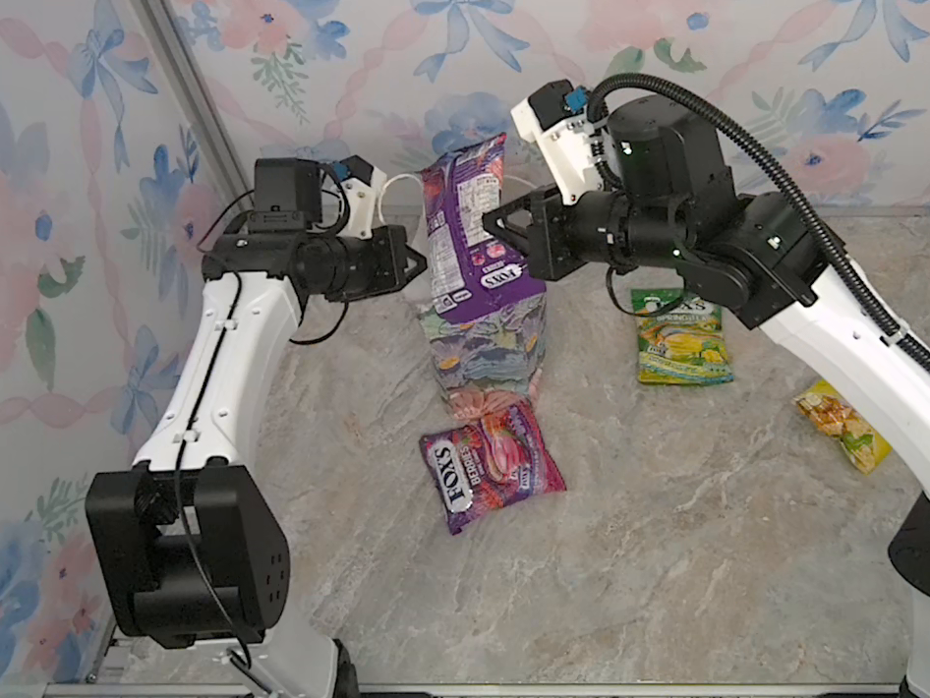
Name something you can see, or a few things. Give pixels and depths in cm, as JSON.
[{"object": "purple Fox's candy bag", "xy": [494, 459], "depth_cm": 91.2}]
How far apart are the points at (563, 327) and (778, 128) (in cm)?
46.0
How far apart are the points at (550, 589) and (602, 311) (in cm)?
41.0
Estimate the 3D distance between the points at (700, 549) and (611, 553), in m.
0.107
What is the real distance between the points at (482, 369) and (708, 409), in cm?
31.9
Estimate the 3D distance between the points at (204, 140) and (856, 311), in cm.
99.4
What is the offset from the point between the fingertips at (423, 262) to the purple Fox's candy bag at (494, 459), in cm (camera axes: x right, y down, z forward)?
7.8, 24.2, 6.3
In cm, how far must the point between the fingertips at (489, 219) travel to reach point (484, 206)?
1.2
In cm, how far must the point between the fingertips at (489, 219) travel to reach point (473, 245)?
3.3
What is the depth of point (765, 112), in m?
1.130
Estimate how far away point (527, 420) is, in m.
0.957
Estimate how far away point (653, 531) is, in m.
0.894
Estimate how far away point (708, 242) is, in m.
0.506
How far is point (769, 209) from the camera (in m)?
0.492
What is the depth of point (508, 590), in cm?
84.9
